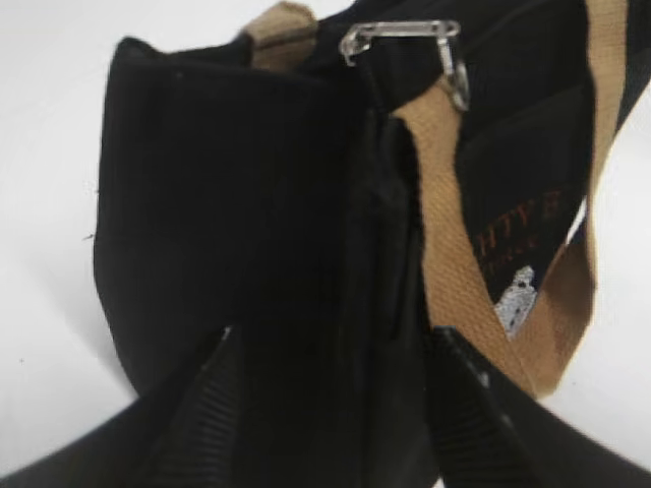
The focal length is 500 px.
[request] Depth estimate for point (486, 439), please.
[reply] Approx. 0.080 m
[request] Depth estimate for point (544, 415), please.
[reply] Approx. 0.081 m
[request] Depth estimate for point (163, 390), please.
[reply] Approx. 0.086 m
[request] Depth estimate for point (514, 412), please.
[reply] Approx. 0.081 m
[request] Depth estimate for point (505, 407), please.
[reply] Approx. 0.083 m
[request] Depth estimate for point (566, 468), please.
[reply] Approx. 0.066 m
